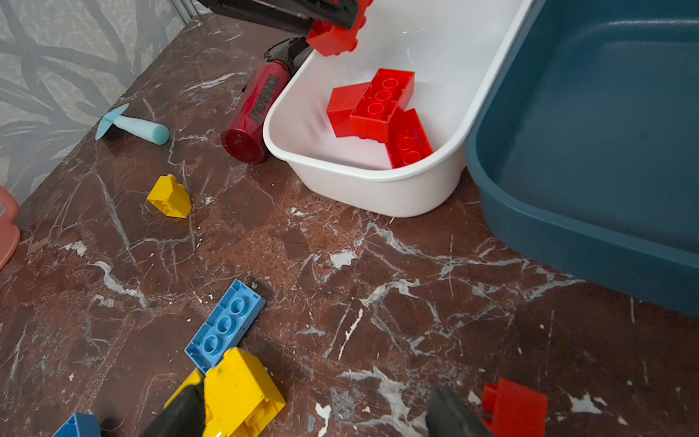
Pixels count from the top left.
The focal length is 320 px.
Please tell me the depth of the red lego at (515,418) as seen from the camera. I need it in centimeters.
15.8 centimetres
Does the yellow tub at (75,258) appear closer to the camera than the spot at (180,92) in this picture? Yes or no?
not in frame
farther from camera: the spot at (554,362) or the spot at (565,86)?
the spot at (565,86)
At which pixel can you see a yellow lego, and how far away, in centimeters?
(242,399), 18.9 centimetres
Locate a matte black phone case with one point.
no matte black phone case visible
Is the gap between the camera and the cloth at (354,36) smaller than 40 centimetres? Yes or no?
not in the image
